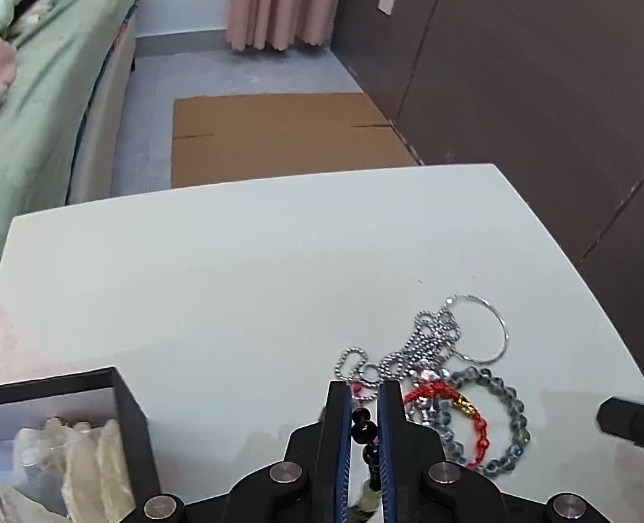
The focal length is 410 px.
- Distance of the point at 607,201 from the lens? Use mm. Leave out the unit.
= 567
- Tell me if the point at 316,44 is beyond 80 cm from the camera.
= yep
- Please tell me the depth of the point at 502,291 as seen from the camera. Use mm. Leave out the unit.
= 271
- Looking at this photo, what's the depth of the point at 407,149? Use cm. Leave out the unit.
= 117.9
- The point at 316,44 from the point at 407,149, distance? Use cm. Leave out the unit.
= 71.9
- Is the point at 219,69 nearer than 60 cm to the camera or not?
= nope
